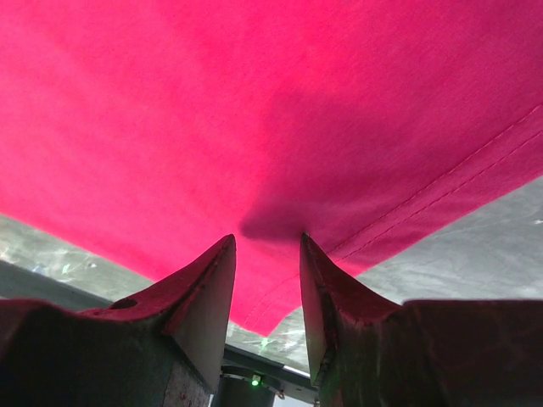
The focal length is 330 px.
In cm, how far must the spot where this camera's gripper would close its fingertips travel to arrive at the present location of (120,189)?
7.5

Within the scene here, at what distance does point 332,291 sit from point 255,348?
243mm

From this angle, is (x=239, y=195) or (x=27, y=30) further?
(x=239, y=195)

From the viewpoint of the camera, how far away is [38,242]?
23.2 centimetres

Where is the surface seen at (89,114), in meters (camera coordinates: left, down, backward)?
(0.071, -0.033, -0.124)

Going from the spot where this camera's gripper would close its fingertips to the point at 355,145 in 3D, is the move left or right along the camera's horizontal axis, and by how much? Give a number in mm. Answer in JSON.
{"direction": "right", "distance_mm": 30}

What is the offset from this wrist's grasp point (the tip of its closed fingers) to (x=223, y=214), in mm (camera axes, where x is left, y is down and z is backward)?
(20, -13, -3)

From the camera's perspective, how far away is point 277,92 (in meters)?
0.099

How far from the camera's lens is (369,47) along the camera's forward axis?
0.271ft

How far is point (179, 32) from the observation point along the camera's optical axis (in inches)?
3.58

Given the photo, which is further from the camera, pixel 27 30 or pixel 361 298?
pixel 27 30

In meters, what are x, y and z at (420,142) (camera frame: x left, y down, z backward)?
(-0.043, -0.018, -0.099)

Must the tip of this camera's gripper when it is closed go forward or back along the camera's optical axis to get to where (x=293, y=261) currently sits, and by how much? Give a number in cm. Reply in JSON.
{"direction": "forward", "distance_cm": 2.0}

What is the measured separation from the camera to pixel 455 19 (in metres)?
0.073

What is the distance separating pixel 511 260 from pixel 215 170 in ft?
0.400

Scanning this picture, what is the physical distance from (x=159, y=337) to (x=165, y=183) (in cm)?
9.6

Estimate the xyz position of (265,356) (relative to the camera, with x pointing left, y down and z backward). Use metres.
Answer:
(0.012, 0.150, -0.322)

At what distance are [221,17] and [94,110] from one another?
66 mm

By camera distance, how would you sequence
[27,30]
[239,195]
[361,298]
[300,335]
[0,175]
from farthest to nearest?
1. [300,335]
2. [0,175]
3. [239,195]
4. [27,30]
5. [361,298]

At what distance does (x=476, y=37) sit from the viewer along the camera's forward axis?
75 mm

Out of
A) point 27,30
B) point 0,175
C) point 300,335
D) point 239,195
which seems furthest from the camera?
point 300,335

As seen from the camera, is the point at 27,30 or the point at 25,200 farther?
the point at 25,200

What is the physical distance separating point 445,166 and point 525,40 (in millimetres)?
40

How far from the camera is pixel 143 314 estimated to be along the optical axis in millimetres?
63

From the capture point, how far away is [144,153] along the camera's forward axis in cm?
13.4

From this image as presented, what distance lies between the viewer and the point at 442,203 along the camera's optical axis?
0.113 metres

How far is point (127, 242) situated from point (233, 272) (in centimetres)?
8.7
